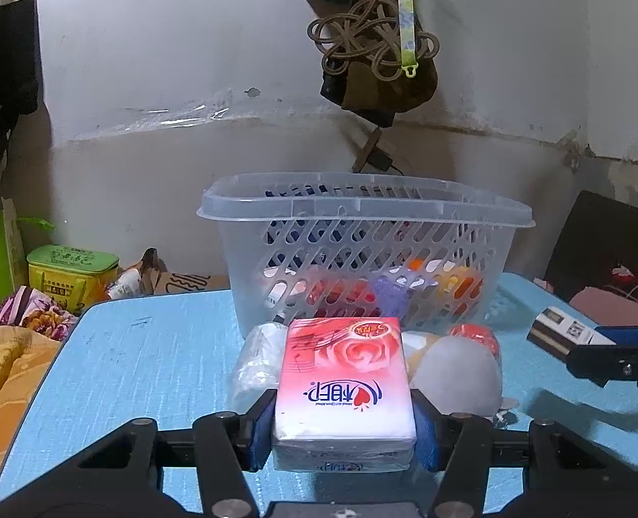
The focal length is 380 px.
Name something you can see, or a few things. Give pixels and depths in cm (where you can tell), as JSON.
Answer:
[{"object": "red ball", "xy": [476, 338]}, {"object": "clear plastic basket", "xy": [368, 252]}, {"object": "blue table", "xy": [140, 358], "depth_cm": 29.2}, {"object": "grey plush toy", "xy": [459, 373], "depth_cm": 19.8}, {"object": "pink tissue pack", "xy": [345, 388], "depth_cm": 13.3}, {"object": "white roll", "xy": [261, 358], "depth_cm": 20.8}]

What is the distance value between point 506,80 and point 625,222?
0.608 m

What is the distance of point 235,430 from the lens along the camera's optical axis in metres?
0.100

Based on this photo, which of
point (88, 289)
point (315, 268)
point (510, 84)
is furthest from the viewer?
point (510, 84)

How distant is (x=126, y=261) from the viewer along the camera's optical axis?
1.028 metres

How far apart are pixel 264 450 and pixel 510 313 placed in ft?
1.191

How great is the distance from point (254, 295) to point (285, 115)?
822 millimetres

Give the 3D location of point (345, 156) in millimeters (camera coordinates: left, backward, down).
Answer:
(-72, -1054, -295)

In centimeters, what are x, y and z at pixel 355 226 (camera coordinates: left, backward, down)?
(-2.6, -27.1, -2.3)

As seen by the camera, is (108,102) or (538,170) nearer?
(108,102)

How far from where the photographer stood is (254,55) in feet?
3.036

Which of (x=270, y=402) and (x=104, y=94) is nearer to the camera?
(x=270, y=402)

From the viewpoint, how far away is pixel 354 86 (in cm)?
78.8

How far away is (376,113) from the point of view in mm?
893

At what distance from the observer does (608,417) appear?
0.693 feet

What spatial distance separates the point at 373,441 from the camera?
11.5 cm

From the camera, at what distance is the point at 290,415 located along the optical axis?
0.405ft

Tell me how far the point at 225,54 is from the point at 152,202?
46.0 cm
